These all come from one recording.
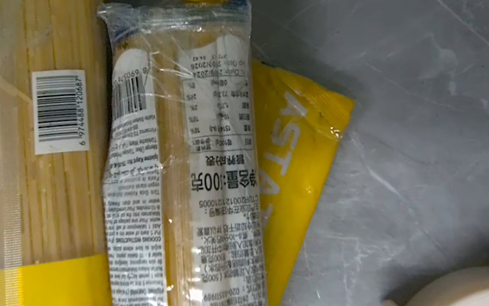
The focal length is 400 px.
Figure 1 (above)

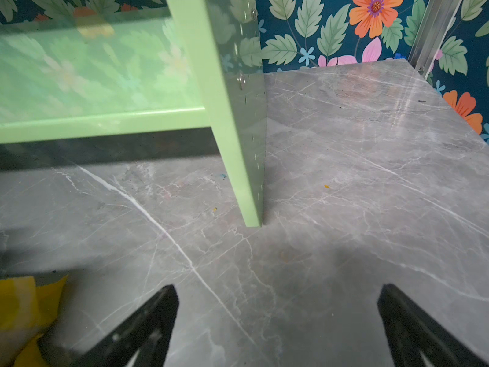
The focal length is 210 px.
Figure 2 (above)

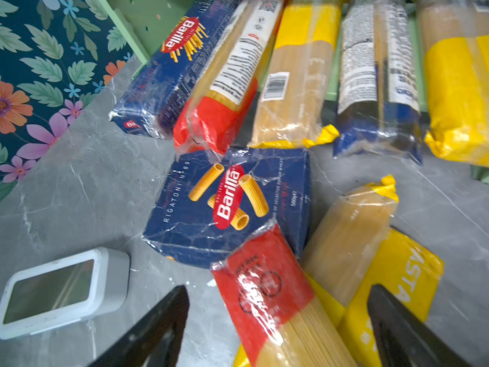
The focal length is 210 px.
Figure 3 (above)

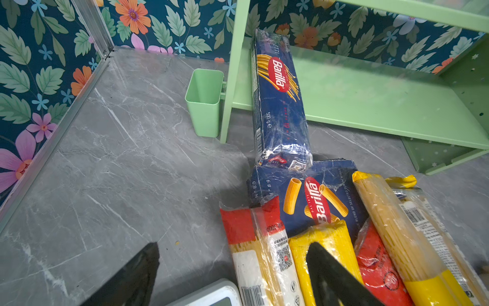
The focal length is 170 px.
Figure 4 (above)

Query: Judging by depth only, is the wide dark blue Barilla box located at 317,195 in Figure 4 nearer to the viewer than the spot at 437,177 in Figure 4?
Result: yes
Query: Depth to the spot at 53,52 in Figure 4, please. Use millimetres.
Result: roughly 393 millimetres
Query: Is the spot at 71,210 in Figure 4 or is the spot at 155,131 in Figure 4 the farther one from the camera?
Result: the spot at 155,131 in Figure 4
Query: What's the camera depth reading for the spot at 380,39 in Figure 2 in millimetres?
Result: roughly 340 millimetres
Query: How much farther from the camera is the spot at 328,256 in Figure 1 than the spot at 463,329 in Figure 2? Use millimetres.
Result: 133 millimetres
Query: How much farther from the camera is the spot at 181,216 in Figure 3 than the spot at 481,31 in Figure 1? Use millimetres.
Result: 41 millimetres
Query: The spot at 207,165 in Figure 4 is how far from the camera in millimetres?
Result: roughly 358 millimetres
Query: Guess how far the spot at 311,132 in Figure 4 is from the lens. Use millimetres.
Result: roughly 439 millimetres
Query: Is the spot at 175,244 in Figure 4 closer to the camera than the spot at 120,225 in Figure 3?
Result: yes
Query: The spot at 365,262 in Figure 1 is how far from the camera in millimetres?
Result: roughly 249 millimetres
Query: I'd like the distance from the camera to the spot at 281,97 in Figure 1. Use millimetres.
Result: roughly 231 millimetres
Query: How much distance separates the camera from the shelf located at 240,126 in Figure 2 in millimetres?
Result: roughly 124 millimetres
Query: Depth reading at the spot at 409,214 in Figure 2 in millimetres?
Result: roughly 171 millimetres
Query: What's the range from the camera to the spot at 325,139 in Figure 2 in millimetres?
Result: roughly 250 millimetres
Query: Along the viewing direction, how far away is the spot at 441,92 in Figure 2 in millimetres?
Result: roughly 320 millimetres
